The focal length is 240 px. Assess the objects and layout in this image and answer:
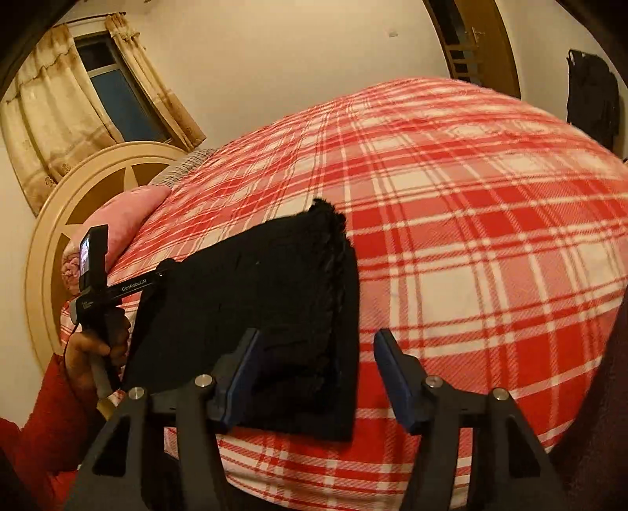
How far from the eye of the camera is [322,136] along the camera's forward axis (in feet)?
1.752

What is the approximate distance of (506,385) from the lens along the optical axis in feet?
0.357

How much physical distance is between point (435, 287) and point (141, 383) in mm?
331

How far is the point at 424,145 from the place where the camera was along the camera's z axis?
1.076ft

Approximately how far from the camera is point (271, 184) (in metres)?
0.451

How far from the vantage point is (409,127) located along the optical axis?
406mm

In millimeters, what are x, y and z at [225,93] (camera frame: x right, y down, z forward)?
(-762, -1489, 1525)

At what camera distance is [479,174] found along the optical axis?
0.225 m

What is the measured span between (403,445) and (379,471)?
2.4cm

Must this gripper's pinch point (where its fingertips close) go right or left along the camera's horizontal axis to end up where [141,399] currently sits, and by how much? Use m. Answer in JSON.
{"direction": "left", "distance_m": 0.063}

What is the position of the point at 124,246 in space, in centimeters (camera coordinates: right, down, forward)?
(-74.2, -9.4, 71.2)

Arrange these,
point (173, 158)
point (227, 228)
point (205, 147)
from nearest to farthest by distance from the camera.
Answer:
point (227, 228)
point (173, 158)
point (205, 147)

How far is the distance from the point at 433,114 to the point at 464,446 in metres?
0.606

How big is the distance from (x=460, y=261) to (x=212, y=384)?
19.0cm

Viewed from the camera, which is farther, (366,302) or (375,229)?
(375,229)

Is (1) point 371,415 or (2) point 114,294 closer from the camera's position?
(1) point 371,415

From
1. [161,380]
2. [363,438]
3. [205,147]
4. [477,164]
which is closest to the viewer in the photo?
[363,438]

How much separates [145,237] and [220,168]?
395 mm

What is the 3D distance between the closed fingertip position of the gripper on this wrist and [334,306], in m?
0.052

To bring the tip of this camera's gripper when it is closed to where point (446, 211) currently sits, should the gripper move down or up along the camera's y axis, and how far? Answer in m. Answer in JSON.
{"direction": "up", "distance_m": 0.095}

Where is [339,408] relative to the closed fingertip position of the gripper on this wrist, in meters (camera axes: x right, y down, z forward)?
(0.015, 0.056, 0.013)

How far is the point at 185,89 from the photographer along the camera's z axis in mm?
1398

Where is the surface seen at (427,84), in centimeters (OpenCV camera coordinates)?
(47.7, -79.7, 71.9)

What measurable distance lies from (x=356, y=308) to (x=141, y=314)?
0.307m

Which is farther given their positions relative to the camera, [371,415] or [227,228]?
[227,228]

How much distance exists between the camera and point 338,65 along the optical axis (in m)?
1.511

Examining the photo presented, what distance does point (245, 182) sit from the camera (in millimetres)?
547
